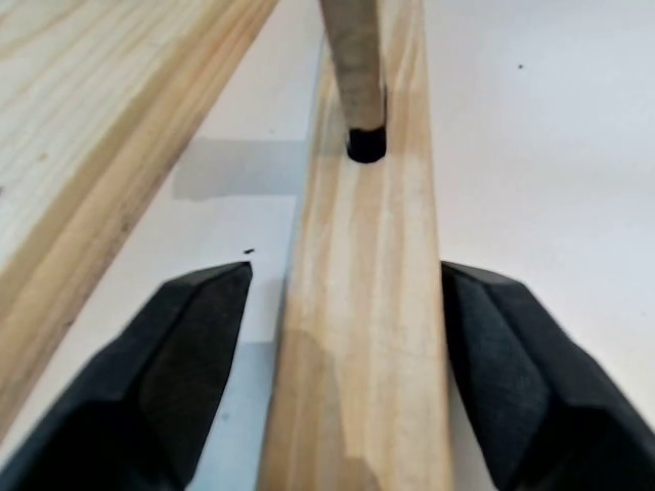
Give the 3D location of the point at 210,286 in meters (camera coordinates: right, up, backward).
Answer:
(-0.029, -0.006, -0.075)

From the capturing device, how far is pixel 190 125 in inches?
5.17

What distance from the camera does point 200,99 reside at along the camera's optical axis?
134mm

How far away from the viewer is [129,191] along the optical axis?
11.2 centimetres

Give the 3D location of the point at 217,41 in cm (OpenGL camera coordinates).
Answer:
(-5.0, 9.7, -13.8)

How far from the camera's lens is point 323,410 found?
70 millimetres

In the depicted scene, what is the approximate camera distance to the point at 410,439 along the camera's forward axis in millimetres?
66

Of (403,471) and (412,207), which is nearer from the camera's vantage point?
(403,471)

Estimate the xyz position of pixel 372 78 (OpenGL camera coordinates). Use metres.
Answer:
(0.010, 0.044, -0.075)

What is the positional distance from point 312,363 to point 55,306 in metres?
0.080

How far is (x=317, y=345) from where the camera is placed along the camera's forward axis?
77mm

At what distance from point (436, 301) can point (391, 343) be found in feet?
0.052

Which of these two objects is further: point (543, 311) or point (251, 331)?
point (251, 331)

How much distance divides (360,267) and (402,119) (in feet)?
0.177

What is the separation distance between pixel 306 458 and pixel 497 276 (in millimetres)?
60

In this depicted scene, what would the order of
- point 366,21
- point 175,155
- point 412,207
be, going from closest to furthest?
point 366,21 < point 412,207 < point 175,155

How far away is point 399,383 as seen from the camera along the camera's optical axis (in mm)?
71

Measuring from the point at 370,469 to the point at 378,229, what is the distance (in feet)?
0.188

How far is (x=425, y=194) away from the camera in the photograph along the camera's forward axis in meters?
0.091

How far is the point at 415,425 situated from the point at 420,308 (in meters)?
0.026

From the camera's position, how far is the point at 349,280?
0.083 metres

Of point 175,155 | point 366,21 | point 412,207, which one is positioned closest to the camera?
point 366,21
